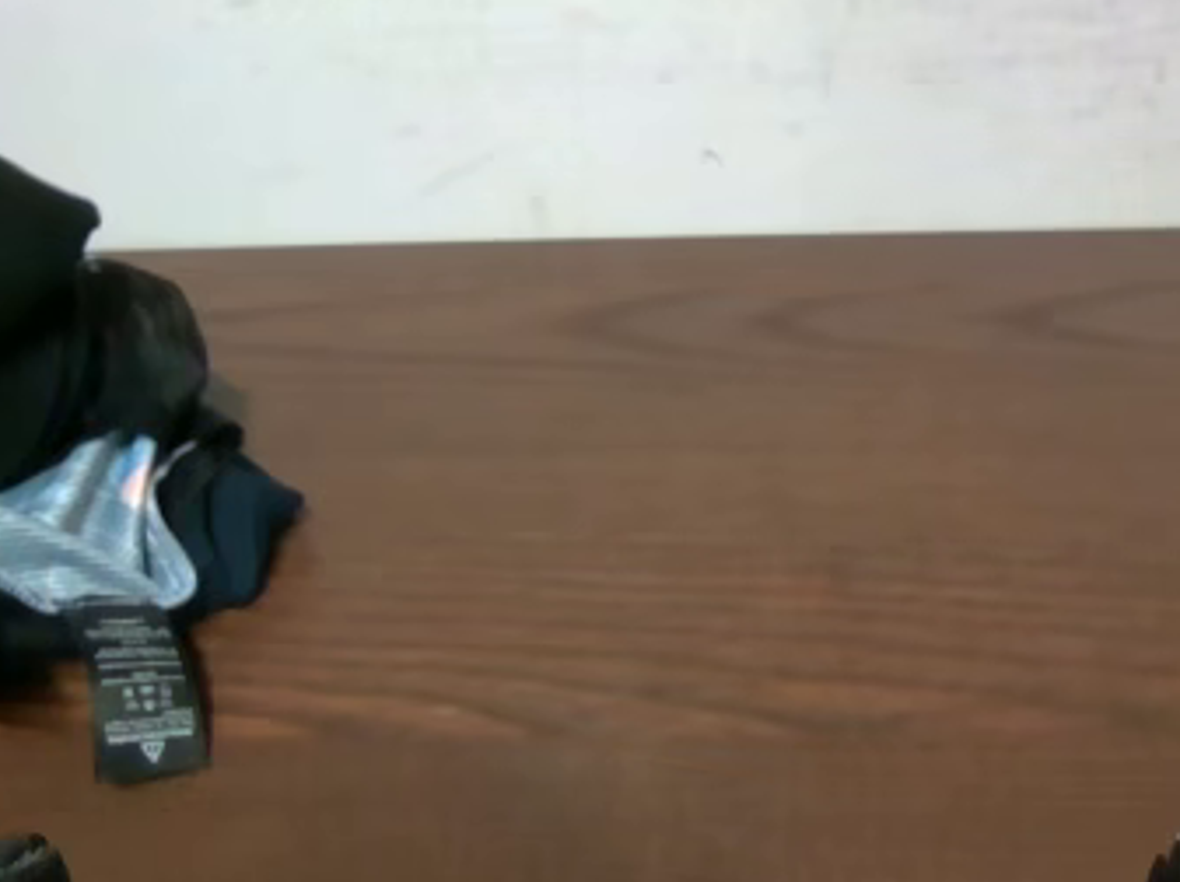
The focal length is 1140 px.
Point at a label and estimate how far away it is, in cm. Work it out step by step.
Pixel: (152, 733)
Edge pixels: (125, 604), (154, 773)
Size in pixels = √((154 - 125)² + (773 - 604)²) = 171 px
Physical size ≈ 4.8 cm
Depth = focal length × physical size / size in pixels = 1140 × 4.8 / 171 = 32.0 cm
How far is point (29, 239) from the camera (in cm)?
33.5
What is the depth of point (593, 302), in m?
0.541
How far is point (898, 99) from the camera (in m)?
0.563
